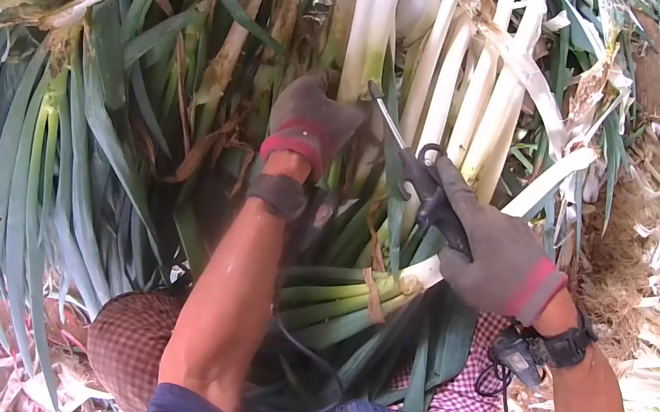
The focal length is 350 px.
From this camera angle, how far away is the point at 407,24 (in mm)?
429

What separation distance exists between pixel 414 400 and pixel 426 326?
0.10m

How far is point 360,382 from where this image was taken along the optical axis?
0.41m

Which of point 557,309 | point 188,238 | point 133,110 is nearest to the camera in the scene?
point 557,309

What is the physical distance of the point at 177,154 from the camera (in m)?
0.39

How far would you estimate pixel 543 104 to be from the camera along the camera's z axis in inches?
14.96

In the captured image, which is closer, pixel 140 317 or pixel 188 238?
pixel 140 317

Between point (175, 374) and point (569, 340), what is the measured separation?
0.33 meters

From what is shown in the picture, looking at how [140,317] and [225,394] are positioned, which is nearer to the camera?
[225,394]

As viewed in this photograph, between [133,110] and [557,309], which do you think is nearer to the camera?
[557,309]

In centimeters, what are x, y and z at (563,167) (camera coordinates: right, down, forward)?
(32.5, -5.3, 40.2)

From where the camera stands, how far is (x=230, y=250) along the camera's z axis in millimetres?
282

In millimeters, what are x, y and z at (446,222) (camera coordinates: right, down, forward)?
(109, 15, 312)

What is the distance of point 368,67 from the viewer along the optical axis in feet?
1.25

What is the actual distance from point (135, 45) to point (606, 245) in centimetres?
104.8

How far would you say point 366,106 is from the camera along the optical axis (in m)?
0.40

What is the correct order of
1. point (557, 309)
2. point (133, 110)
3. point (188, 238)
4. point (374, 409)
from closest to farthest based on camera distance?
point (557, 309) → point (374, 409) → point (133, 110) → point (188, 238)

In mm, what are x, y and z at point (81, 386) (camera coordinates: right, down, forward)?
(-712, 530, 711)

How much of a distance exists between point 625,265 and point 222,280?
89.6 cm

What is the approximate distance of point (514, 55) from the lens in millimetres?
373

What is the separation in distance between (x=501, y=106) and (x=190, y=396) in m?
0.46

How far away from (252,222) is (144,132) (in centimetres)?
18.4

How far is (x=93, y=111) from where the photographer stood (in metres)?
0.28
